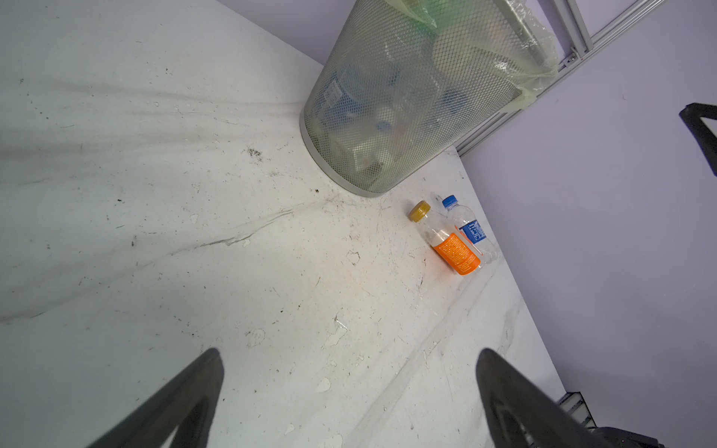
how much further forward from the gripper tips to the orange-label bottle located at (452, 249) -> Roughly 33.3 centimeters ahead of the tips.
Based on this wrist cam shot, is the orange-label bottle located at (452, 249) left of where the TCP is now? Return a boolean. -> false
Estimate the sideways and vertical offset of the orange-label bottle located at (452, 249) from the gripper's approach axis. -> The gripper should go 19.0 centimeters to the right and 16.7 centimeters down.
